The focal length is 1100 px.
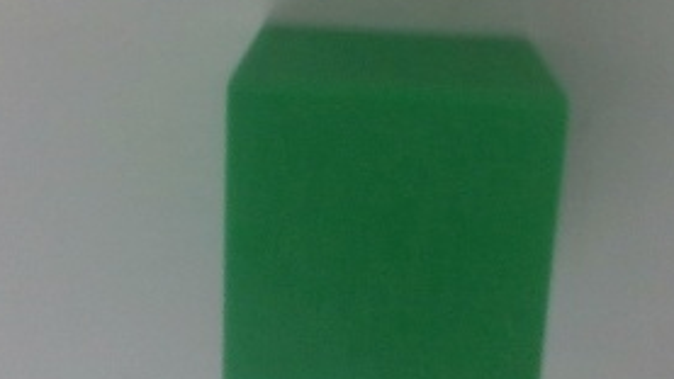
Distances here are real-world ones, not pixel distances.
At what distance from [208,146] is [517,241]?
0.075 m

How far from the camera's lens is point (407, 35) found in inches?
7.86

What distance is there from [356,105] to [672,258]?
0.295 ft

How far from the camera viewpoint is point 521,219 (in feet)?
0.506

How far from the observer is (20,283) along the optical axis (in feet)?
0.719

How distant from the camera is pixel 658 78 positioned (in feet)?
0.660

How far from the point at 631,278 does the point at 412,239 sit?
0.074 meters

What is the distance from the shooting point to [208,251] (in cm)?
21.5

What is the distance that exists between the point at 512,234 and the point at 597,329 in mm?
70

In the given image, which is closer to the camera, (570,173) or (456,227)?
(456,227)

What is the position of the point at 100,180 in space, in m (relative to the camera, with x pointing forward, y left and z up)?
(0.212, 0.046, 0.002)

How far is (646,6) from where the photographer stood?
0.197 meters

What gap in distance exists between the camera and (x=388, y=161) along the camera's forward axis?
15.3 cm

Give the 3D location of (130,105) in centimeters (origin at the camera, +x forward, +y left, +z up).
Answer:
(20.7, 3.9, 1.6)

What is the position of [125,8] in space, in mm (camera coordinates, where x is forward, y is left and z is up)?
(201, 39, 33)

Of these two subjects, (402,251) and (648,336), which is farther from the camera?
(648,336)

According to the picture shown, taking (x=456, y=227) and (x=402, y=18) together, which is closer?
(x=456, y=227)

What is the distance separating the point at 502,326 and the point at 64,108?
0.096 meters

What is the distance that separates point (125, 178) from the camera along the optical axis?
0.212m

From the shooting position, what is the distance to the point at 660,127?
0.204 m

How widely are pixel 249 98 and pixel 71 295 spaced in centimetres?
8.7

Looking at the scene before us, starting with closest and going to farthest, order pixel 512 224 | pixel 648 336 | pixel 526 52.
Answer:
pixel 512 224
pixel 526 52
pixel 648 336

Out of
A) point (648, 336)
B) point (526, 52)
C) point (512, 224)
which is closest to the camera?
point (512, 224)
